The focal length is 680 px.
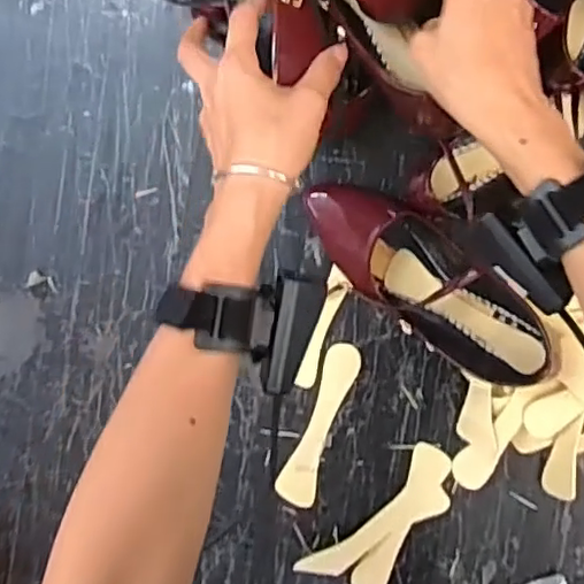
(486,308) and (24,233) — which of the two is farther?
(24,233)

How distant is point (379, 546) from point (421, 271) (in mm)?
249

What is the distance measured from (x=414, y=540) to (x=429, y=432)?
0.098 meters

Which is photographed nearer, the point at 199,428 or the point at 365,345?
the point at 199,428

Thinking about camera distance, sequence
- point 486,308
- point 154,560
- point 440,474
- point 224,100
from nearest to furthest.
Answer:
point 154,560 → point 224,100 → point 486,308 → point 440,474

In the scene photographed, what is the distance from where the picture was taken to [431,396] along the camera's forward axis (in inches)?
23.78

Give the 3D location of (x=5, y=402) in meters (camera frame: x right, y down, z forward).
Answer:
(-0.261, 0.097, 0.664)

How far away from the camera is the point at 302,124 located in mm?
381

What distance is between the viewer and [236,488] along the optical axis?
655 millimetres

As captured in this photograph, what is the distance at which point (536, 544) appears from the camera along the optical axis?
613 mm

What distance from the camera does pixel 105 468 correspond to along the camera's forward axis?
357mm

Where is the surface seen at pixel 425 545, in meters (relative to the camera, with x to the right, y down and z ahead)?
(0.120, 0.219, 0.629)

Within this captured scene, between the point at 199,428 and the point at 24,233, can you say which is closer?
the point at 199,428

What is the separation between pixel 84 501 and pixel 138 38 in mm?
397

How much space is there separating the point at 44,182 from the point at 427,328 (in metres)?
0.364

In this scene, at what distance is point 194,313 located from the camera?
1.175 feet

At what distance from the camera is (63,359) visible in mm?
650

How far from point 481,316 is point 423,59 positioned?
25.5cm

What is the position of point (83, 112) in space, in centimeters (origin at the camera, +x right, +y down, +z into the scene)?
(-18.6, -16.2, 60.4)

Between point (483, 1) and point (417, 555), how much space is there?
480 mm

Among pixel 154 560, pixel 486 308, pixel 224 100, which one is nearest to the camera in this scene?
pixel 154 560

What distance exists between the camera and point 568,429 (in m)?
0.572

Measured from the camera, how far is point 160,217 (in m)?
0.613
